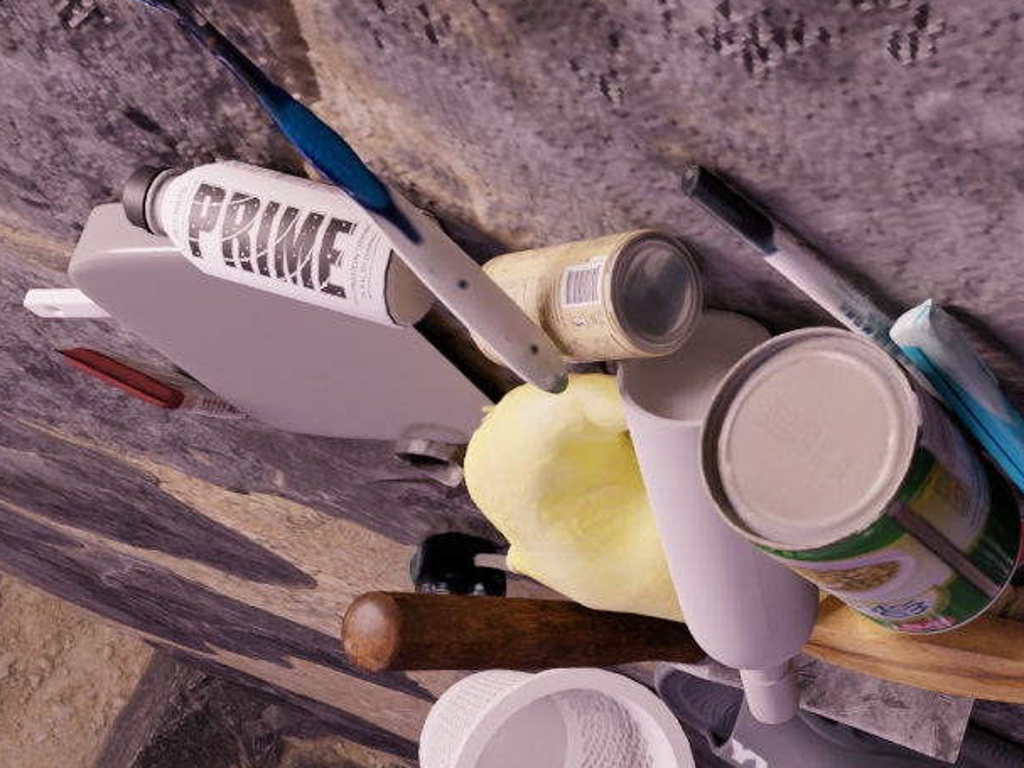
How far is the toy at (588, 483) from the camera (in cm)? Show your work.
Edge pixels: (578, 374), (650, 617)
Actual span ~ 10.2 cm
Span in pixels = sqrt((650 - 578)**2 + (617 - 374)**2) = 253 px
Focal length ~ 1550 px
Depth = focal length * actual span / span in pixels = 1550 * 10.2 / 253 = 62.5 cm
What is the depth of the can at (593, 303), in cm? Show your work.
Edge pixels: (513, 301), (698, 267)
Actual span ~ 6.0 cm
Span in pixels = sqrt((698 - 513)**2 + (301 - 267)**2) = 188 px
Depth = focal length * actual span / span in pixels = 1550 * 6.0 / 188 = 49.5 cm
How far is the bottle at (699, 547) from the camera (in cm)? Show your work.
Edge pixels: (701, 316), (782, 724)
Actual span ~ 15.1 cm
Span in pixels = sqrt((782 - 701)**2 + (724 - 316)**2) = 416 px
Depth = focal length * actual span / span in pixels = 1550 * 15.1 / 416 = 56.3 cm
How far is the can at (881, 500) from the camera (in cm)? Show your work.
Edge pixels: (722, 380), (1013, 576)
Actual span ~ 10.9 cm
Span in pixels = sqrt((1013 - 722)**2 + (576 - 380)**2) = 351 px
Depth = focal length * actual span / span in pixels = 1550 * 10.9 / 351 = 48.1 cm
